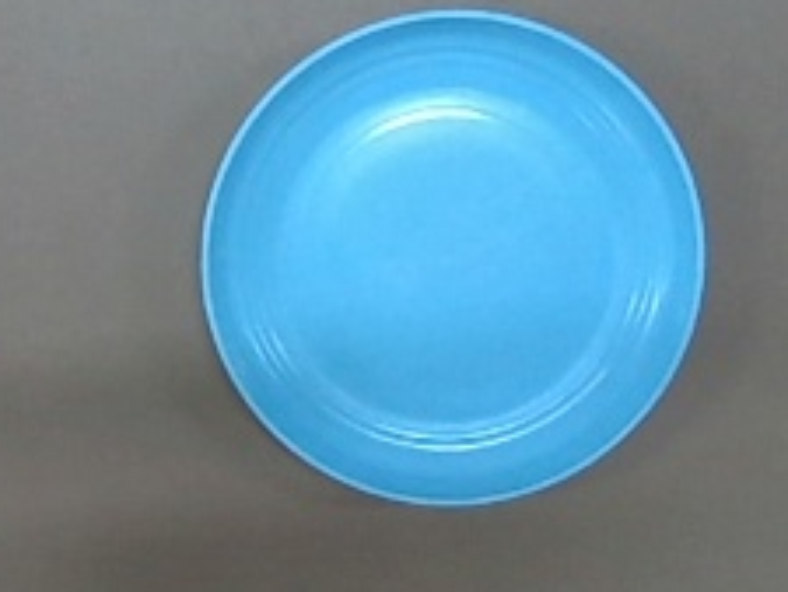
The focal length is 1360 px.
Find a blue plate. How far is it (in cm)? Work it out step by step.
Position in the image: (453, 239)
Edge pixels: (204, 257), (702, 257)
Apparent size = 702 - 204 = 498 px
Physical size: about 19.6 cm
Distance = focal length * physical size / apparent size = 1360 * 19.6 / 498 = 53.5 cm
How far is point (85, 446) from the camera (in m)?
0.573
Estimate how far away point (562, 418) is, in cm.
55.3
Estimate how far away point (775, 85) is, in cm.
54.7
